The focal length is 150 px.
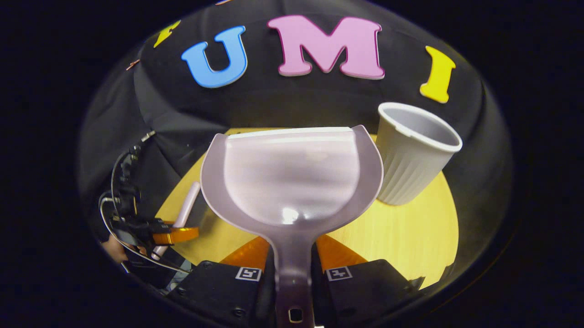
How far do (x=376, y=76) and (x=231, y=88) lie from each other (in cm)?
47.7

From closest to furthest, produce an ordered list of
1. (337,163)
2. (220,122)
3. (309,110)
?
(337,163), (309,110), (220,122)

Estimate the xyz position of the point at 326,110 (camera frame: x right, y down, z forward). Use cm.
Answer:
(11.0, -20.8, 42.6)

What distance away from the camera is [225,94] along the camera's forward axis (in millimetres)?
447

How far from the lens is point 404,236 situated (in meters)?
0.230

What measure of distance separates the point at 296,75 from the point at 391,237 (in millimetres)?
542

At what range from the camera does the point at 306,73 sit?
1.091 ft

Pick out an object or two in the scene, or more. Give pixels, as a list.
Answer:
- ribbed grey garbage bin (413, 155)
- broom (185, 212)
- pale dustpan (292, 177)

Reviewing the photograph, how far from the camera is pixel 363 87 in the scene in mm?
319

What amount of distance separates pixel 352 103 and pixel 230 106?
0.449 m

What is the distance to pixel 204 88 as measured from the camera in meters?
0.429

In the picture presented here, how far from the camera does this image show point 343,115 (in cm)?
42.2

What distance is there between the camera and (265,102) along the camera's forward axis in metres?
0.451

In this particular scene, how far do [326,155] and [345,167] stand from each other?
0.092 ft

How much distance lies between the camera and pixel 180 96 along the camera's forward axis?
1.533 ft

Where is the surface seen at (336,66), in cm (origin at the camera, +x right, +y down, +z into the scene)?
(12.0, -31.1, 29.2)

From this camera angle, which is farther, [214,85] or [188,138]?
[188,138]

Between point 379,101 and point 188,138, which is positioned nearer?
point 379,101
